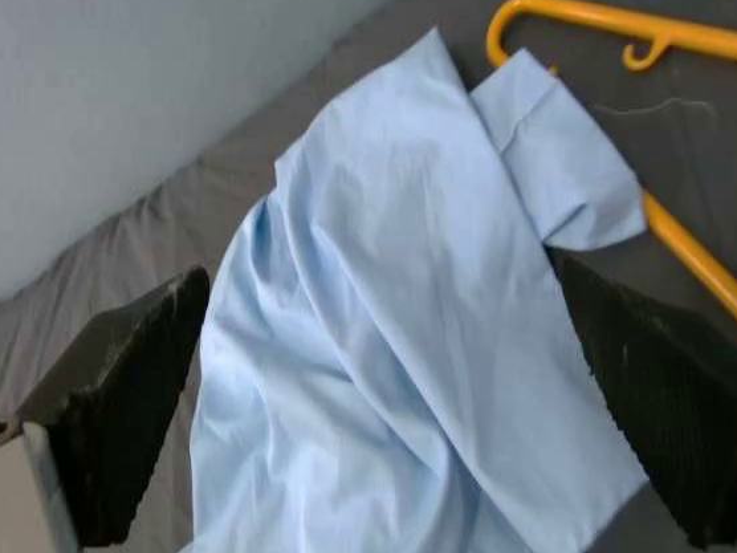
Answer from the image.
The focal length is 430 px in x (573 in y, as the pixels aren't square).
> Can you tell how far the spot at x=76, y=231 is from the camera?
about 78.8 cm
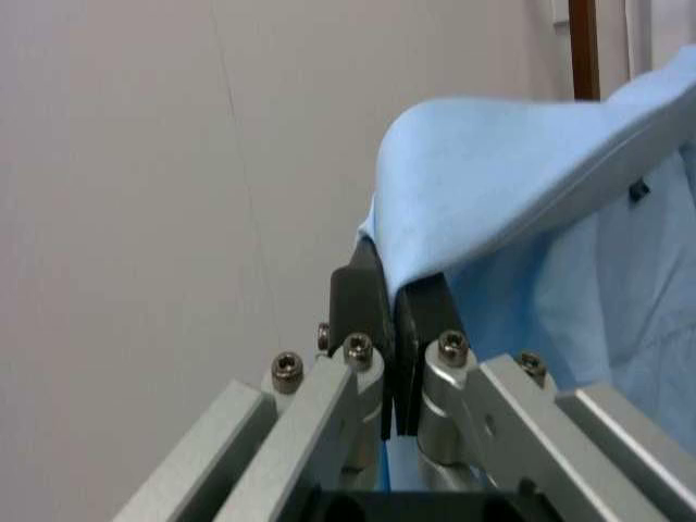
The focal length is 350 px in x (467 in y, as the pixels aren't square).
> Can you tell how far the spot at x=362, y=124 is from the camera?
about 69.5 cm
